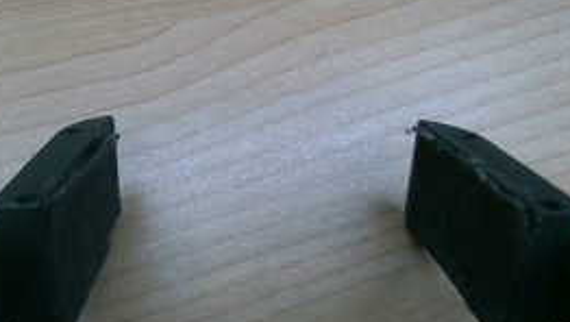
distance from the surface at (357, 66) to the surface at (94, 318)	8.9 centimetres
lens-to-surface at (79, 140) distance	7.7 centimetres
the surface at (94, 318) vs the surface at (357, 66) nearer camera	the surface at (94, 318)
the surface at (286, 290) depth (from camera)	10.1 centimetres
